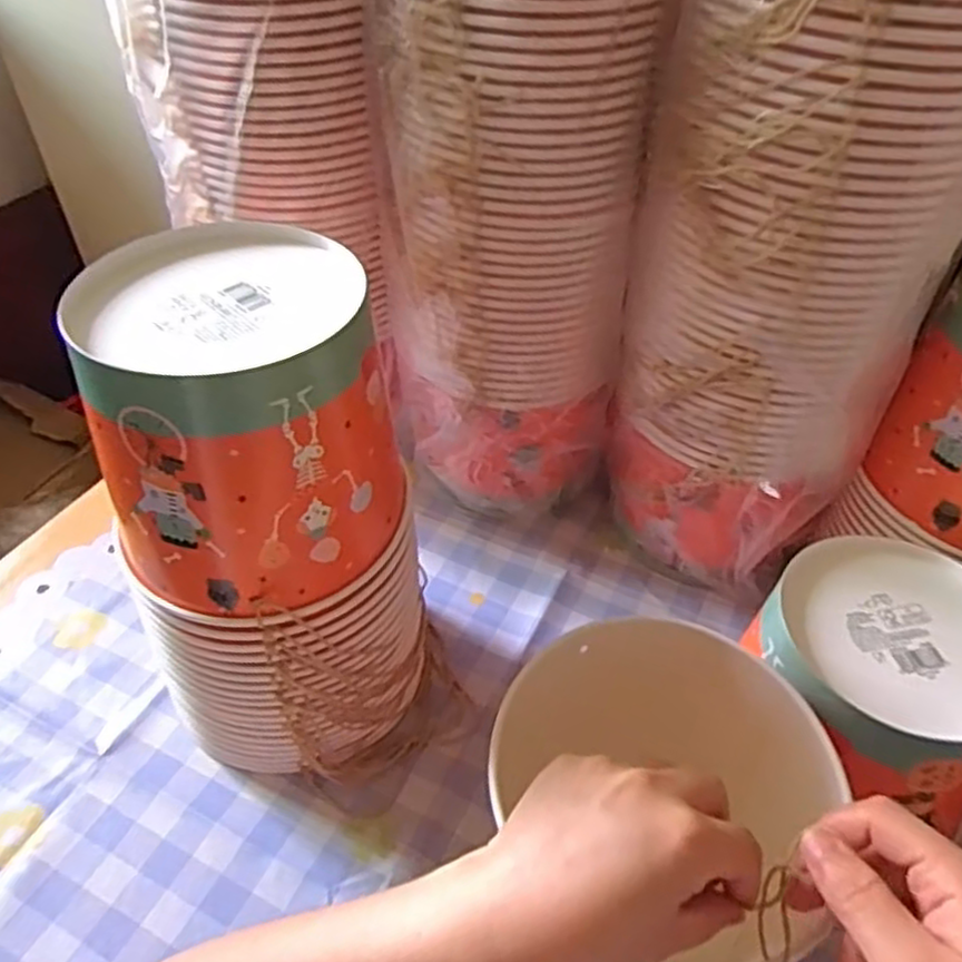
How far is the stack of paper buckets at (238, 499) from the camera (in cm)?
43.2
